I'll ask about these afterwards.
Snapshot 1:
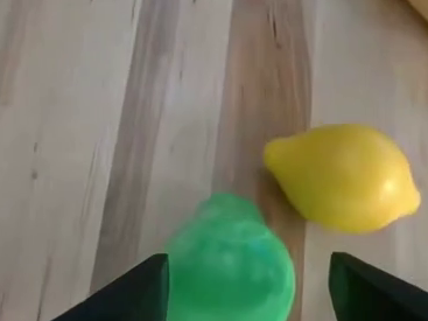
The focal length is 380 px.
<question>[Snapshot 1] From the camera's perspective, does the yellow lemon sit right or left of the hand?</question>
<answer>Right</answer>
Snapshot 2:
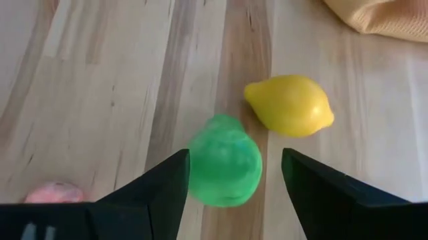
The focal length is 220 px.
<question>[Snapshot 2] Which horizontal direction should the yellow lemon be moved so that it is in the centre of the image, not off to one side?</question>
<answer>Left</answer>
